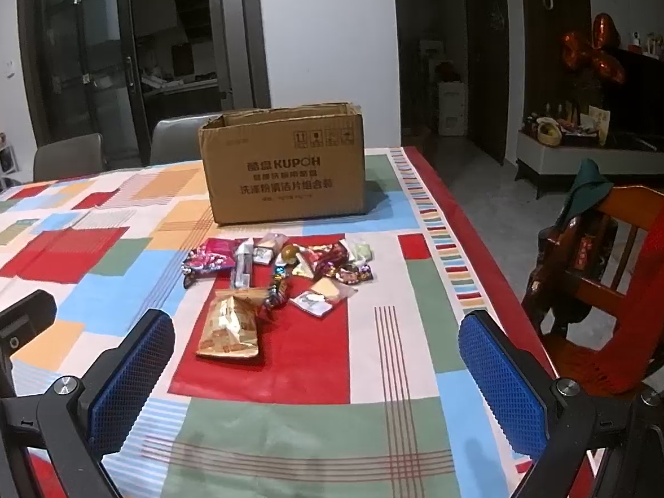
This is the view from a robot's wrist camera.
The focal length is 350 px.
The camera sees the cardboard box at [294, 162] at a depth of 48.6 cm.
The physical width of the cardboard box at [294, 162] comes out to 23.1 cm.
